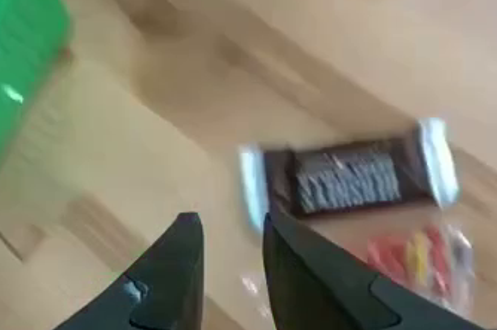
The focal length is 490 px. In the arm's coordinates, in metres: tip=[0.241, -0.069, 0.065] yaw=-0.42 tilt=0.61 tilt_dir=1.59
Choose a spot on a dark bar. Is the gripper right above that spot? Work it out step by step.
Dark bar: pixel (357, 177)
Where the gripper would land: (286, 243)
Gap right in the picture ≈ 0.027 m
Gap up in the picture ≈ 0.023 m
Picture right, in the arm's axes = (cos(yaw), sin(yaw)) = (cos(-0.42), sin(-0.42)) = (0.913, -0.408)
Picture up, in the arm's axes = (-sin(yaw), cos(yaw)) = (0.408, 0.913)
Move = gap right * picture right + gap up * picture up = 0.027 * (0.913, -0.408) + 0.023 * (0.408, 0.913) = (0.034, 0.010) m
Goal = tip + move = (0.241, -0.069) + (0.034, 0.010) = (0.275, -0.059) m
Length of the move = sqrt(0.034^2 + 0.010^2) = 0.035 m
Lined up (within 0.02 m)? 0.035 >= 0.02, so no
